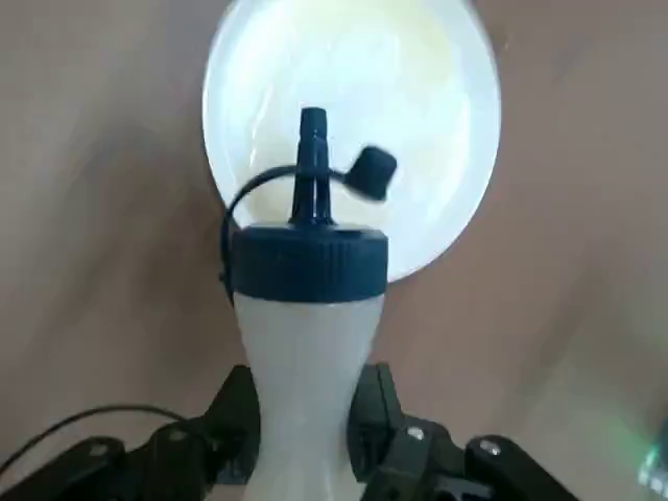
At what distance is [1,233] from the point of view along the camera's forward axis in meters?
0.189

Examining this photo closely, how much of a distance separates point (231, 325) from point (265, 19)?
169 millimetres

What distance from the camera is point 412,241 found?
259mm

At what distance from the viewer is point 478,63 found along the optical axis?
24.5cm

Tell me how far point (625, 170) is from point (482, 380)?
22.0 centimetres

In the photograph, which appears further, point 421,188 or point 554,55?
point 554,55

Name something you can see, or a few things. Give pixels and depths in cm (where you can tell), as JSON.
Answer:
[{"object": "white IKEA plate", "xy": [418, 84], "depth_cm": 24.5}, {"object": "transparent sauce bottle", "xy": [308, 346]}, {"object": "blue cap", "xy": [308, 261], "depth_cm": 9.4}]

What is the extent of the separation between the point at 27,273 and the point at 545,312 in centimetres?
36.6

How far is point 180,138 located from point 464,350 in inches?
9.99

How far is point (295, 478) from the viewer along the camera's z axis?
0.353 ft

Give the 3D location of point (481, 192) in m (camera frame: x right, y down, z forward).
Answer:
(0.093, -0.040, 0.261)

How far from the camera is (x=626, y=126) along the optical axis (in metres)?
0.335

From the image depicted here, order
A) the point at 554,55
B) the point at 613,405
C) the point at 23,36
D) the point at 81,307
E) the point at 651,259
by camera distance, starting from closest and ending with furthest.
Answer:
the point at 23,36 < the point at 81,307 < the point at 554,55 < the point at 651,259 < the point at 613,405

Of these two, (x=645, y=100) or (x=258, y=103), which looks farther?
(x=645, y=100)

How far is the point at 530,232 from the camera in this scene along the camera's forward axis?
0.319 meters

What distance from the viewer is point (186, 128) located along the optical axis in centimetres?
21.0

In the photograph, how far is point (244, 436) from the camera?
0.105 meters

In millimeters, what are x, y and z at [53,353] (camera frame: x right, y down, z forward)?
(-148, 52, 209)
